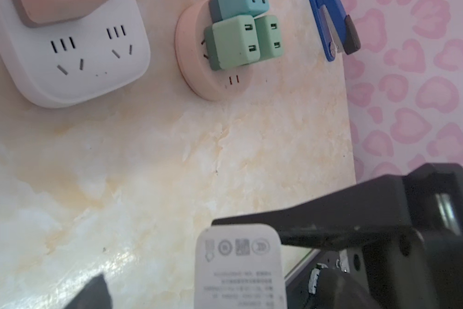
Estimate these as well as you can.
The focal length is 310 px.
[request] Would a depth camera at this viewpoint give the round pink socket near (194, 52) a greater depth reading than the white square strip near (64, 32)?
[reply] yes
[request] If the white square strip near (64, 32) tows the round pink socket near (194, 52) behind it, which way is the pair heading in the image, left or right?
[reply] left
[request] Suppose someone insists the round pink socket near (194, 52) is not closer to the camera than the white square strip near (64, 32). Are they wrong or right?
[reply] right
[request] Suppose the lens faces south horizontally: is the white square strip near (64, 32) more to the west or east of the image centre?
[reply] east
